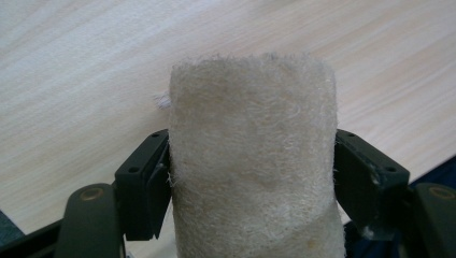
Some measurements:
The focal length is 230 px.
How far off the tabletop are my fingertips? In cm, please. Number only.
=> 4.5
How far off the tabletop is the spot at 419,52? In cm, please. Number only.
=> 0.0
